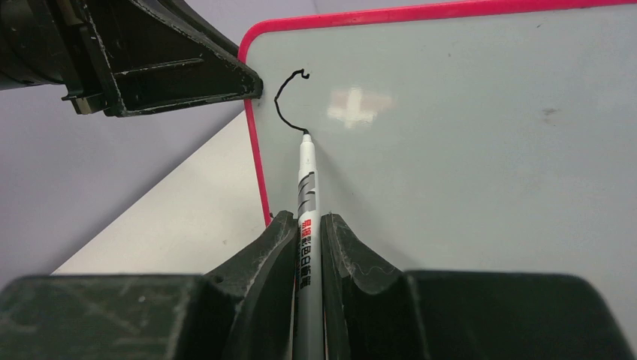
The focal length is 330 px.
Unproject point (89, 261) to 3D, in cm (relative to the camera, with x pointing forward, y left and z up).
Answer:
(51.7, 36.3, -13.1)

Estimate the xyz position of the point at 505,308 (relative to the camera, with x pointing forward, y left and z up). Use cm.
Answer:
(3.0, -1.8, -1.2)

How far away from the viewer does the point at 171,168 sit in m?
0.623

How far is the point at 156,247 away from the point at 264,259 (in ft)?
1.557

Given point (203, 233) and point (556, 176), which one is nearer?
point (556, 176)

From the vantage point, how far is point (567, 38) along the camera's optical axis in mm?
109

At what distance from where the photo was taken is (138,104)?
190 mm

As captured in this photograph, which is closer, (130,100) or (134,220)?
(130,100)

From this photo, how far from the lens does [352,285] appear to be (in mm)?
65

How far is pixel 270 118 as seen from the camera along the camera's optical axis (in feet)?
0.649

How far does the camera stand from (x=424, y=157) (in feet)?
0.527

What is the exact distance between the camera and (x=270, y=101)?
0.193 m

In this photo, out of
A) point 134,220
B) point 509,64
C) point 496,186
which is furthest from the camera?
point 134,220

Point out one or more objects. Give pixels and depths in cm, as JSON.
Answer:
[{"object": "white marker", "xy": [306, 180], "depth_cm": 15.2}, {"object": "curved black stroke", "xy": [277, 102], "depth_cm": 19.0}]

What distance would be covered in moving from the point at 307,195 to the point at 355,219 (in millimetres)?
58

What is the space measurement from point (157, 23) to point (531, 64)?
17.6 centimetres

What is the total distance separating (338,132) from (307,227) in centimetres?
7.0

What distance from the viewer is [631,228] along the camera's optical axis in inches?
4.85
